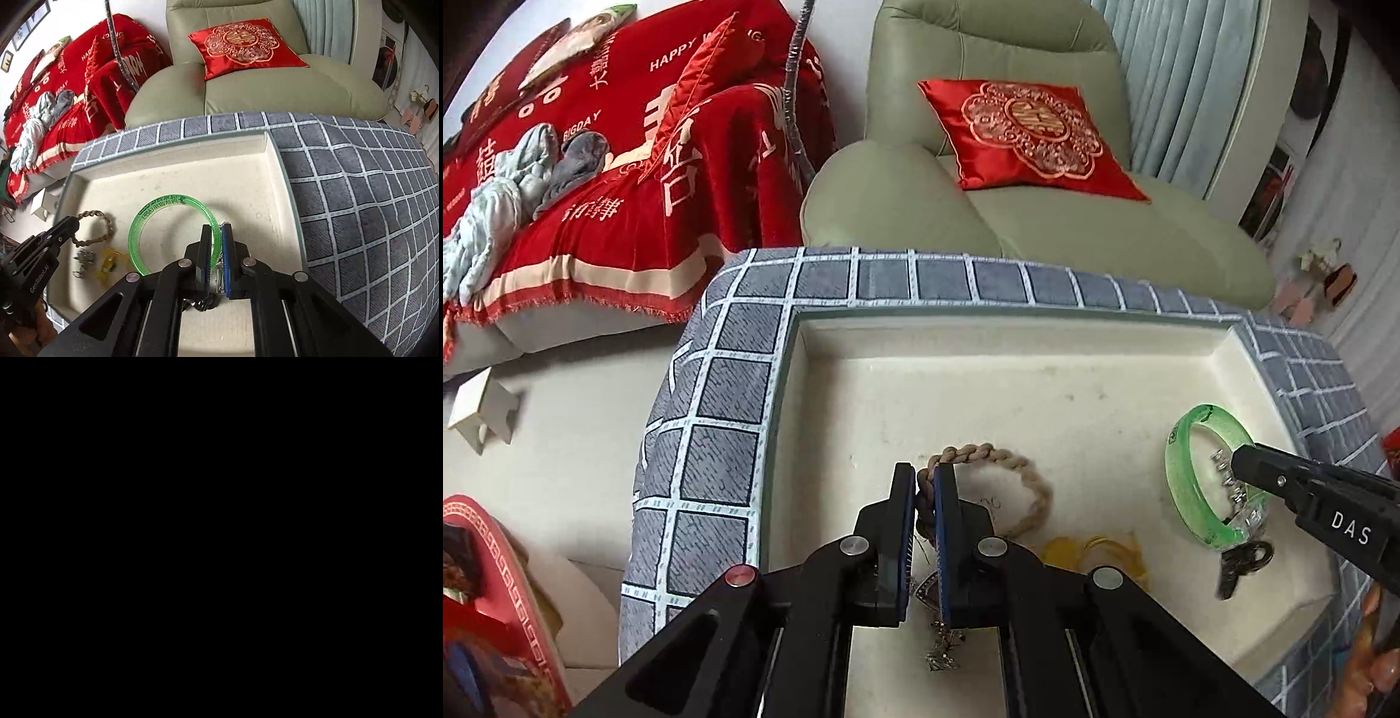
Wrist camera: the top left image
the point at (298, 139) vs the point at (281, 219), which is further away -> The point at (298, 139).
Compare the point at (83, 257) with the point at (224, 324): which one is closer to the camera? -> The point at (224, 324).
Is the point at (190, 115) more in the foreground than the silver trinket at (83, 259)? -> No.
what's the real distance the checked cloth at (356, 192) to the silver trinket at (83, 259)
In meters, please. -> 0.328 m.
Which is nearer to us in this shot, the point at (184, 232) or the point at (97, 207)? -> The point at (184, 232).
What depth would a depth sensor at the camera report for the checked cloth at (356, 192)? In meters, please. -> 0.141 m.
